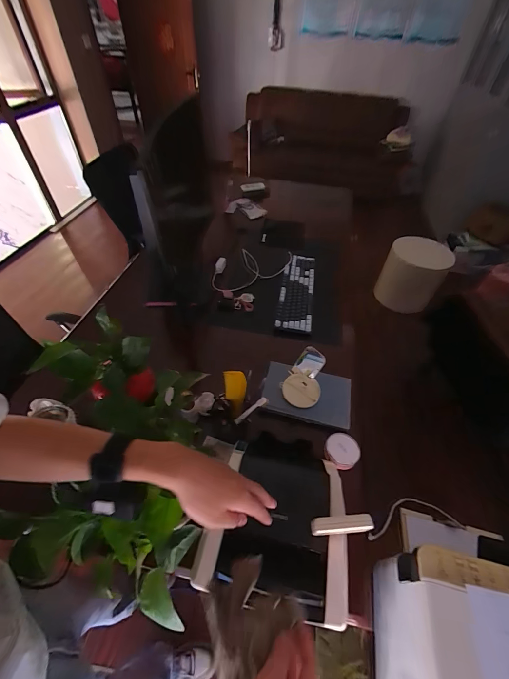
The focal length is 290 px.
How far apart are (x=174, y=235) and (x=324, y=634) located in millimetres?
1539

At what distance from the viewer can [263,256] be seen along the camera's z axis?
1373 millimetres

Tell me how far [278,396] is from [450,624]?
1.637 feet

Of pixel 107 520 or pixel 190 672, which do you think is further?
pixel 190 672

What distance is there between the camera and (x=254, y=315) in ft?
3.333

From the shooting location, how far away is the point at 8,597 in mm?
334

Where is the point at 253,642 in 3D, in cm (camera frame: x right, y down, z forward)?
(-0.1, 32.7, 31.3)

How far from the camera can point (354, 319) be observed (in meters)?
1.731

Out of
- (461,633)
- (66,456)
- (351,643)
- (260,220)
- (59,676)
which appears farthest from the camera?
(260,220)

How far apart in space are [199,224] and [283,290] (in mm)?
712

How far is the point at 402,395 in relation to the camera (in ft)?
4.630

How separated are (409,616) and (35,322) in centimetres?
232.7

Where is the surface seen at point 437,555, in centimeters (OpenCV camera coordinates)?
(30.3, 35.8, 48.1)

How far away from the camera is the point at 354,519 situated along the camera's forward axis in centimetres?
44.4

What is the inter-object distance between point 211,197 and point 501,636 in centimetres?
164.1

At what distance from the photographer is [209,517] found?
33.8 centimetres

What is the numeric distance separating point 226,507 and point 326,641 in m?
0.463

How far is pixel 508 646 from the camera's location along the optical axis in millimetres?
407

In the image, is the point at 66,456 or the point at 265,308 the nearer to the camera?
the point at 66,456

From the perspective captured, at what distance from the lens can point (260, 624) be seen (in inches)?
13.08

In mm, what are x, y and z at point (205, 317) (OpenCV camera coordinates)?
(-171, -76, 1011)

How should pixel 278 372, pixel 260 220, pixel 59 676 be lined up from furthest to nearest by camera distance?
pixel 260 220
pixel 278 372
pixel 59 676

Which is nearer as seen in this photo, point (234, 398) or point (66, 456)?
point (66, 456)
